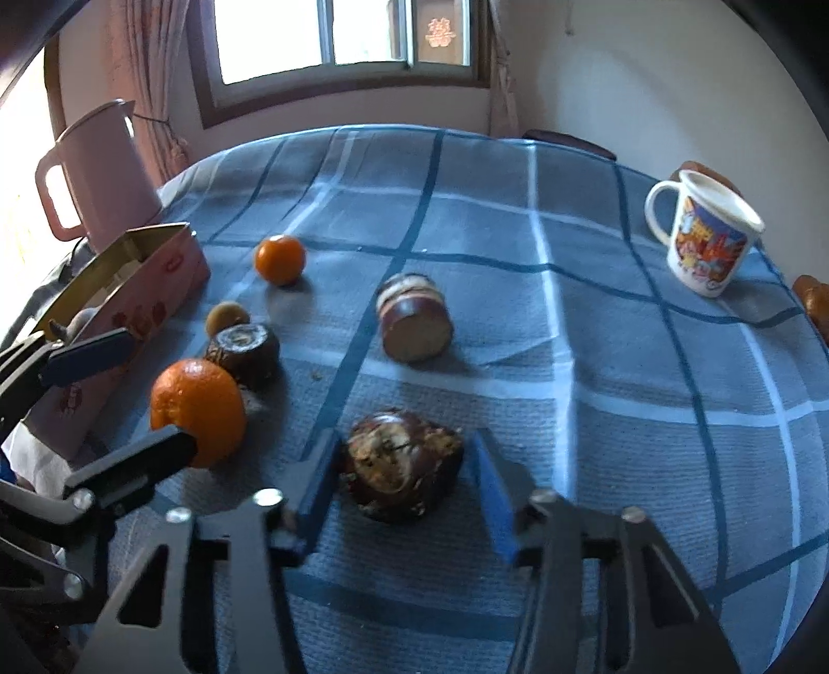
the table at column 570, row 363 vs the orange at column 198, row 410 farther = The table.
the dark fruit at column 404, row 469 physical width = 3.8 centimetres.
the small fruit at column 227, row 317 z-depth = 15.5 centimetres.
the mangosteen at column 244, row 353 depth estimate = 13.4 centimetres.
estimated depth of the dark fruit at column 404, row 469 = 9.4 centimetres.
